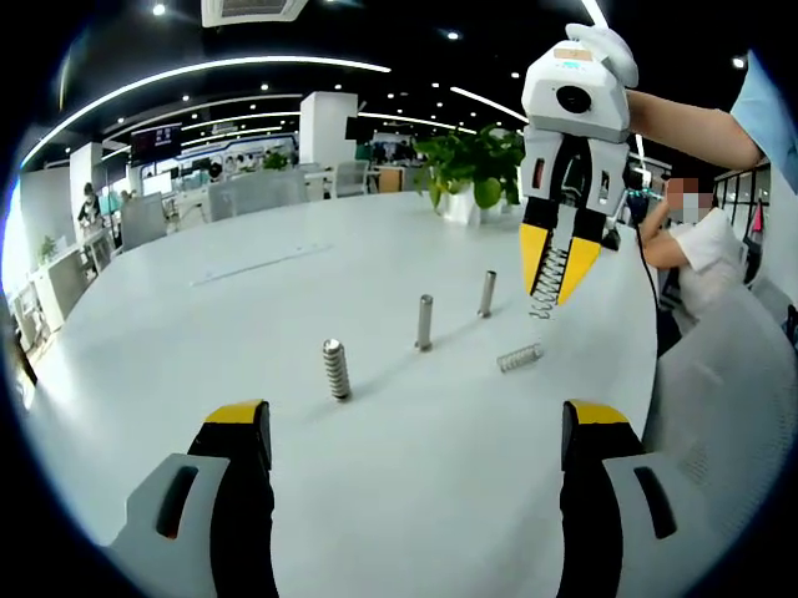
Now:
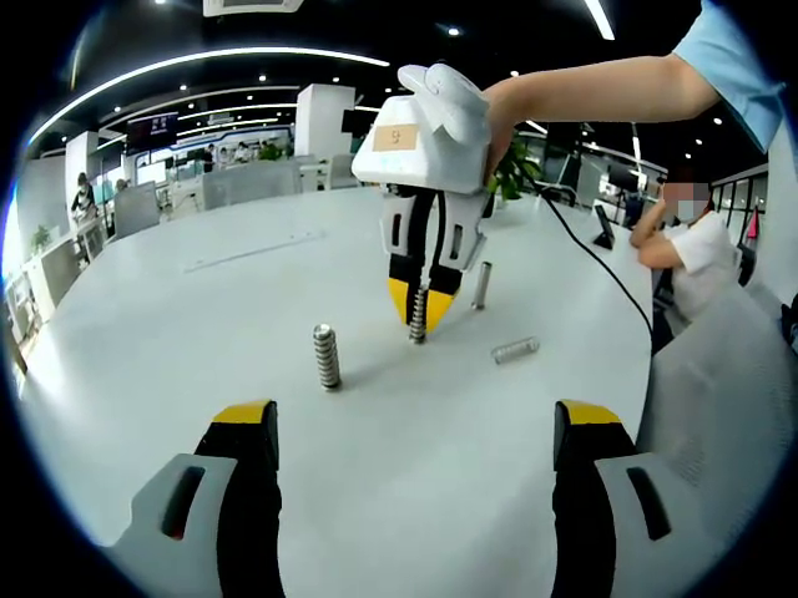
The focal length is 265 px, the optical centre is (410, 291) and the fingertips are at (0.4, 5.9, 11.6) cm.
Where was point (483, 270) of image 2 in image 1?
[488, 279]
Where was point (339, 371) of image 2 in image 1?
[349, 383]
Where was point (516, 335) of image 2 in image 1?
[521, 343]
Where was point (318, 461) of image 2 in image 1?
[328, 468]
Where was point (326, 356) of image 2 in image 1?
[335, 369]
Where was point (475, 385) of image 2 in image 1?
[481, 393]
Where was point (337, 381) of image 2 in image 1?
[346, 392]
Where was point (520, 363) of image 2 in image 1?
[525, 370]
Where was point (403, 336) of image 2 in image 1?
[408, 346]
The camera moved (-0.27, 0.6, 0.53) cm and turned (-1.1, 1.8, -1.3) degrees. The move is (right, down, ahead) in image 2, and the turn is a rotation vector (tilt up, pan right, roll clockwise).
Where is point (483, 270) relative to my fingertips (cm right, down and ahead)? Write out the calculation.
Same point in image 1: (488, 279)
Lens distortion: small
With the camera's turn undone = (488, 279) rotated by (1.1, -1.8, 1.3) degrees = (479, 276)
Parallax in y = 276 - 270 = 6 px, too small to triangulate
Depth ≈ 28.9 cm
Right of the camera ≈ 8.2 cm
Down from the camera ≈ -2.3 cm
From the fingertips = (right, down, depth) - fingertips = (8.2, -2.3, 28.9) - (0.4, 5.9, 11.6) = (7.8, -8.2, 17.3) cm
Between the fingers? no
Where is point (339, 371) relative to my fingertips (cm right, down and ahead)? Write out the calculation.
Same point in image 1: (349, 383)
Lens distortion: small
With the camera's turn undone = (349, 383) rotated by (1.1, -1.8, 1.3) degrees = (339, 377)
Parallax in y = 377 - 371 = 6 px, too small to triangulate
Depth ≈ 19.3 cm
Right of the camera ≈ -5.4 cm
Down from the camera ≈ 6.2 cm
From the fingertips = (right, down, depth) - fingertips = (-5.4, 6.2, 19.3) - (0.4, 5.9, 11.6) = (-5.8, 0.3, 7.7) cm
Between the fingers? no
